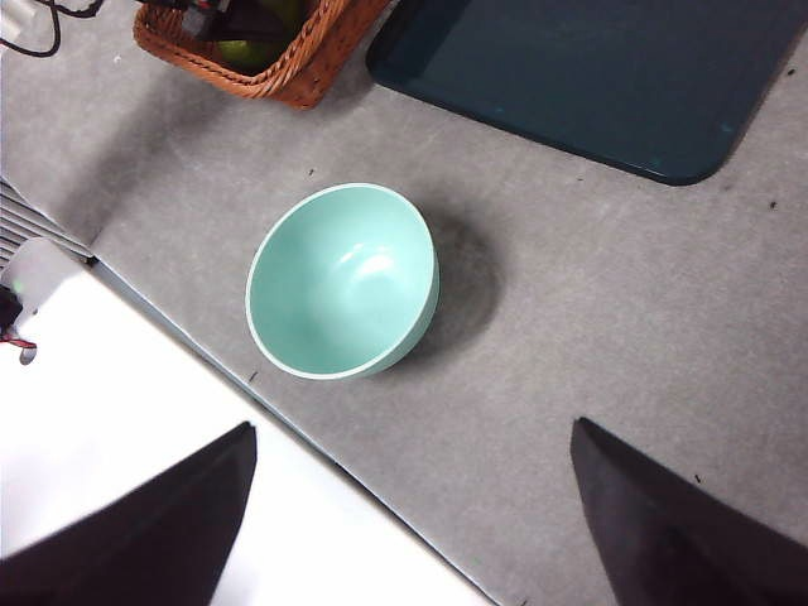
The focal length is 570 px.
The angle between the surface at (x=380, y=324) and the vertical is 82°.
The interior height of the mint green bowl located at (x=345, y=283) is 2.1 inches.
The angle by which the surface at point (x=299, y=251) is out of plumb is 16°.
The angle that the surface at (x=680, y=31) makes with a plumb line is 89°.
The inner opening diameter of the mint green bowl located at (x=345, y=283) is 4.4 inches.
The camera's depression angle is 61°.
